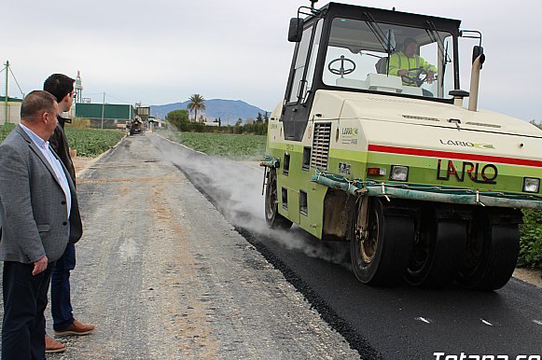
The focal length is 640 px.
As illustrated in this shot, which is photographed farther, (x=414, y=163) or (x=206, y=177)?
(x=206, y=177)

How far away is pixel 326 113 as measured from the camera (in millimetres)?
7095

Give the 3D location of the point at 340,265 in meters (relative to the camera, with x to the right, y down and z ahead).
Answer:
(0.82, 0.99, 7.44)

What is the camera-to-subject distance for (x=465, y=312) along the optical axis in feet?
18.8

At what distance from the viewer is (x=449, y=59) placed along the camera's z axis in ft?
26.1

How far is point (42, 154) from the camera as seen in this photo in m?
3.74

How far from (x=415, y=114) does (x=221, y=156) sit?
29372 millimetres

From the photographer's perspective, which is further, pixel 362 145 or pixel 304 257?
pixel 304 257

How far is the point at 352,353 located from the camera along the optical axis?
4576 mm

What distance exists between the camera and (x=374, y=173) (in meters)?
5.69

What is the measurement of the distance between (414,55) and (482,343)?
4.02 m

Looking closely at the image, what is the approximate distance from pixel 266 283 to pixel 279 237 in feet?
8.95

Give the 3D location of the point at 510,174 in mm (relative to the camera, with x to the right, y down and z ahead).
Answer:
(2203, -47, 5857)

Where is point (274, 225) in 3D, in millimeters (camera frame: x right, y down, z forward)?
(57, 693, 9780)

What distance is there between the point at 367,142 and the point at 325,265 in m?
2.18

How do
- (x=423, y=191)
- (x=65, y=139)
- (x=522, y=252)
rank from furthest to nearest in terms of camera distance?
(x=522, y=252) > (x=423, y=191) > (x=65, y=139)

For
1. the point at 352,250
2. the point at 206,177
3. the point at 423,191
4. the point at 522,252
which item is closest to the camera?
the point at 423,191

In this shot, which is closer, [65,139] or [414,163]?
[65,139]

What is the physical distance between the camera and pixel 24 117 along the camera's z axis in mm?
3692

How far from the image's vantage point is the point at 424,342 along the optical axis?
4.85 m

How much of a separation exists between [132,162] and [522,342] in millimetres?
22578

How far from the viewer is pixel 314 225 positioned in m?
7.28

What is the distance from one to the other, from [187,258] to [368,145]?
2.91 m
